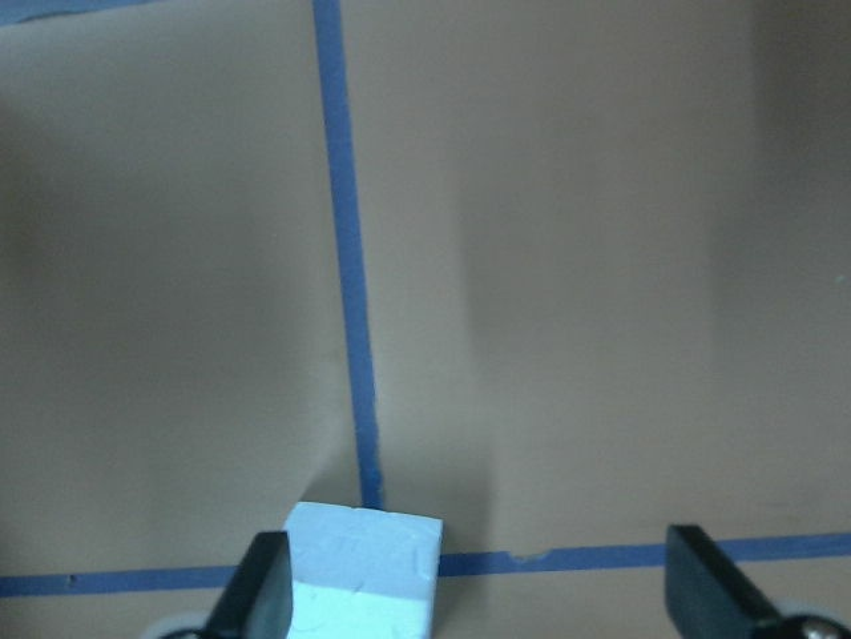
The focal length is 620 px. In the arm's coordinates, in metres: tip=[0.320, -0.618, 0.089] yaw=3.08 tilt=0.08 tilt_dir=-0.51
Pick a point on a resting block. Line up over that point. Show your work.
Resting block: pixel (364, 565)
Spot straight below the gripper: (476, 448)
Offset right in the image ≈ -0.039 m
Offset up in the image ≈ -0.029 m
Image right, in the arm's axes = (cos(yaw), sin(yaw)) = (cos(3.08), sin(3.08)) = (-0.998, 0.062)
Image up, in the arm's axes = (-sin(yaw), cos(yaw)) = (-0.062, -0.998)
Move = offset right × image right + offset up × image up = -0.039 × (-0.998, 0.062) + (-0.029) × (-0.062, -0.998) = (0.041, 0.027) m
New position = tip + move = (0.320, -0.618) + (0.041, 0.027) = (0.361, -0.591) m
Distance to move = √(0.041² + 0.027²) = 0.049 m
Lined up before moving (within 0.02 m)? 0.049 ≥ 0.02, so no
